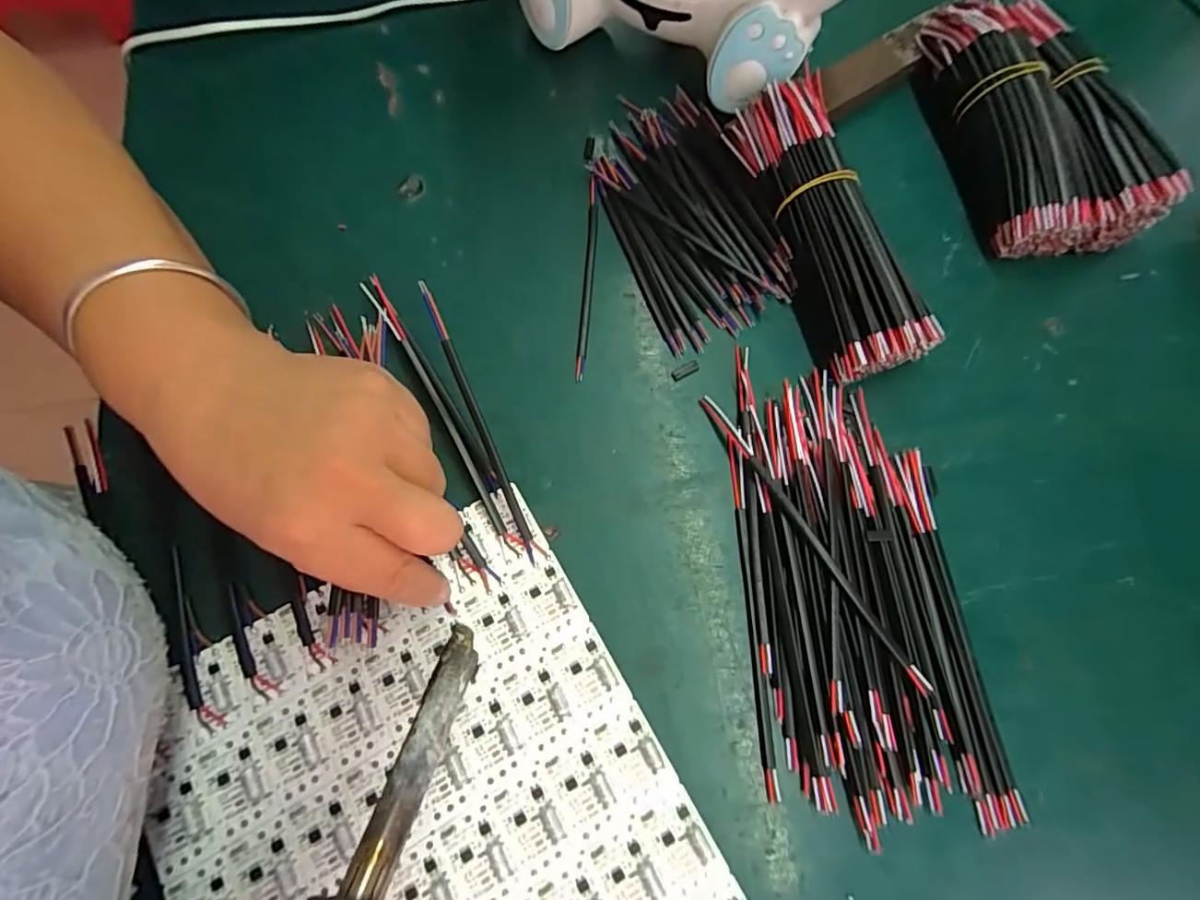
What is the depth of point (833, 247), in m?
0.283
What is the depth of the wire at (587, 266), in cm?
31.5
